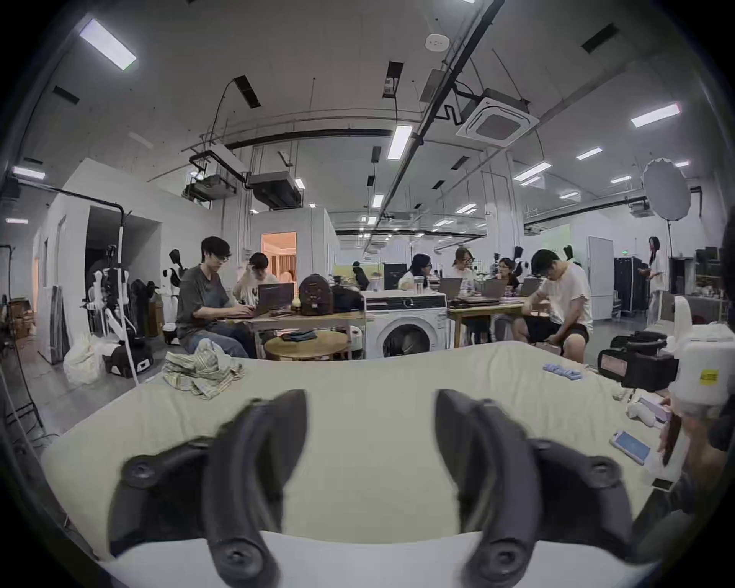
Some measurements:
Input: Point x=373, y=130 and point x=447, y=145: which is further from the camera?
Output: Point x=447, y=145
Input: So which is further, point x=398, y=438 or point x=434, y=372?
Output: Point x=434, y=372
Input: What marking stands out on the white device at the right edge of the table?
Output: A yellow label
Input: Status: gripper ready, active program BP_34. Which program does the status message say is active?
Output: The active program is BP_34.
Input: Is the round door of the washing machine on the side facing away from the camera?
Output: No, the round door faces the camera.
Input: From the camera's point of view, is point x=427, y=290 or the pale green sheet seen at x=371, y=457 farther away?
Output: Point x=427, y=290
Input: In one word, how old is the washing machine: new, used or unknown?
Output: Unknown
